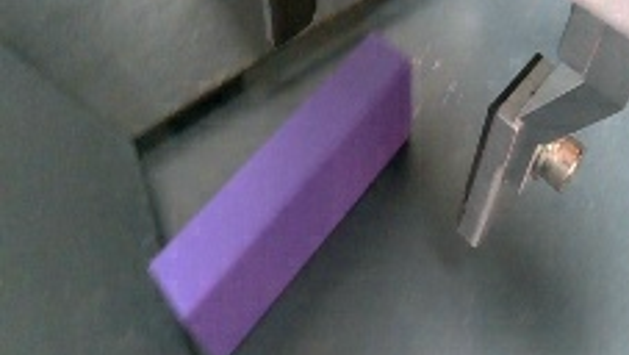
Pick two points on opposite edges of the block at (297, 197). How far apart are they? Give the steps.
Real size ≈ 3.6 cm
Endpoints: (252, 157), (333, 229)
Size in pixels = √((333 − 252)² + (229 − 157)²) = 108 px
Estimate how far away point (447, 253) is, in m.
0.16
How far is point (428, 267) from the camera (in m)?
0.15
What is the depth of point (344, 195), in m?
0.16
